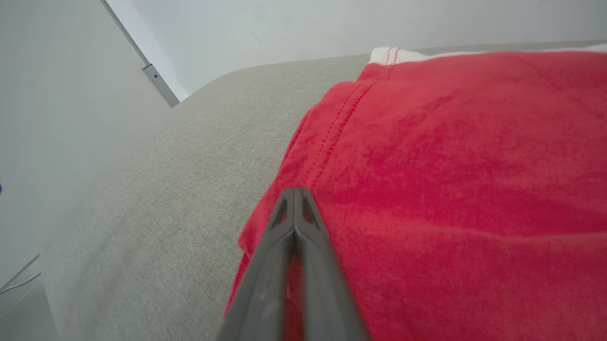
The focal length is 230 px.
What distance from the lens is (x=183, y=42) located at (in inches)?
30.24

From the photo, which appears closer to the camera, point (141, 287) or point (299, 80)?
point (141, 287)

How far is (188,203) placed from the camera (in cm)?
21.0

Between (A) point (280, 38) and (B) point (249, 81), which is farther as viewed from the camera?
(A) point (280, 38)

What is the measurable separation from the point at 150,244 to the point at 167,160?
13.0 centimetres

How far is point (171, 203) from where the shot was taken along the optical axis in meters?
0.222

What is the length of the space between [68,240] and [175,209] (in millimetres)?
189

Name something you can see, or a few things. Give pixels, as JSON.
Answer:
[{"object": "garment", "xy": [450, 166]}]

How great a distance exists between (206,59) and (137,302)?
2.703 feet

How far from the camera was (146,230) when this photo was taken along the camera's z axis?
214 millimetres

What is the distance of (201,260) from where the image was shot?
16.2cm

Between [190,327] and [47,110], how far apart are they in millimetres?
781

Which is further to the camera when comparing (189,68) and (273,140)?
(189,68)

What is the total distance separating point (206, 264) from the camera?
6.22 inches

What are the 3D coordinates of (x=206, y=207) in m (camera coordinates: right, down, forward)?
(-0.083, 0.016, 0.195)

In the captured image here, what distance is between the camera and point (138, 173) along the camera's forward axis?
305 mm

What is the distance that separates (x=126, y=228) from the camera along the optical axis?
0.230m

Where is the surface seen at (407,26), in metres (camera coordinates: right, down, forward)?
(0.191, -0.302, 0.423)
